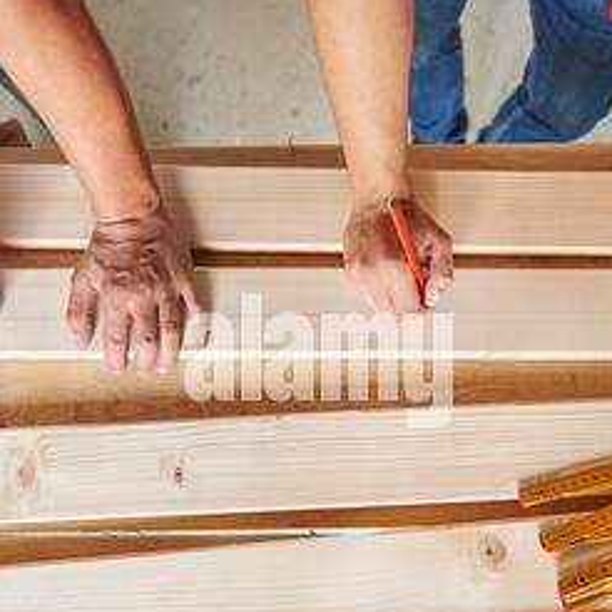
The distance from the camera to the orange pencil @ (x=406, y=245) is sixty-five centimetres.
